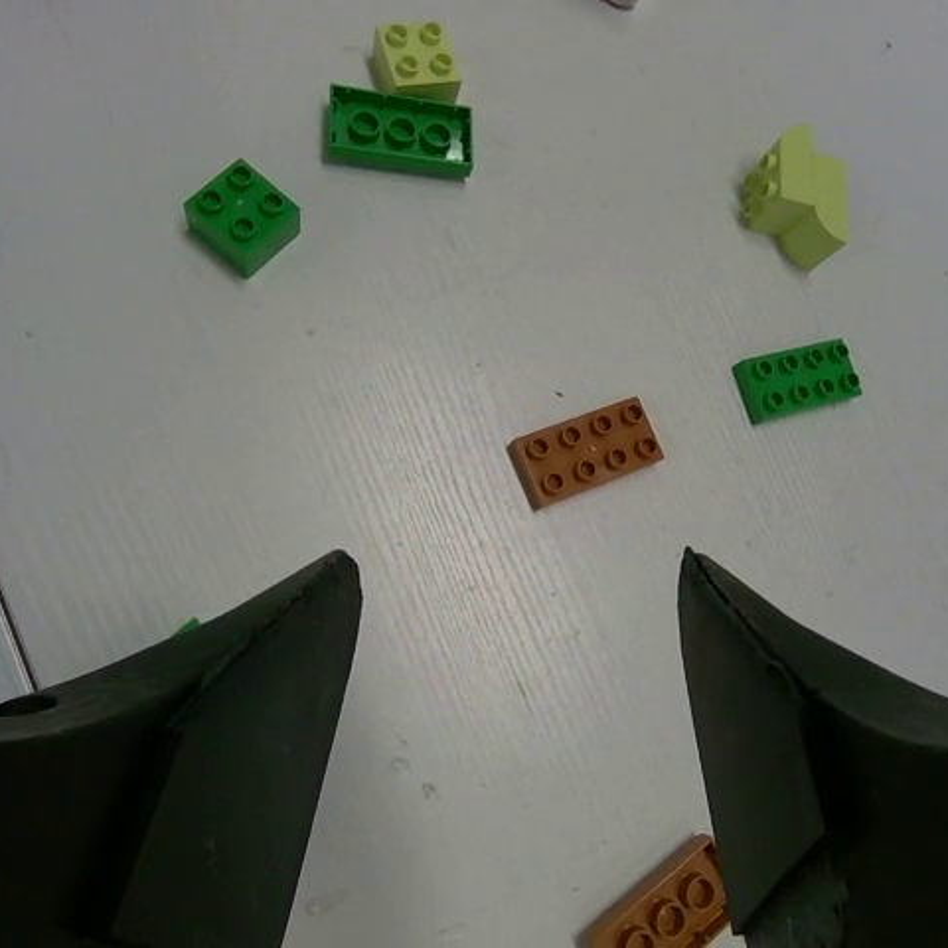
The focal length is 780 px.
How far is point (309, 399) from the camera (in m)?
0.316
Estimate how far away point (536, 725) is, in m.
0.315
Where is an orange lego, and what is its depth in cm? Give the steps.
Location: (577, 455)
Opposite edges: (573, 418), (598, 485)
Span in the image = sqrt((598 - 573)^2 + (485 - 418)^2) = 72 px
Real span: about 3.1 cm
Depth = focal length * real span / span in the image = 780 * 3.1 / 72 = 33.6 cm
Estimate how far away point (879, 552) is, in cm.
38.6
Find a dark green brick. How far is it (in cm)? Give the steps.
Location: (239, 216)
Opposite edges: (211, 248), (273, 186)
Span in the image = sqrt((273 - 211)^2 + (248 - 186)^2) = 88 px
Real span: about 3.5 cm
Depth = focal length * real span / span in the image = 780 * 3.5 / 88 = 31.0 cm
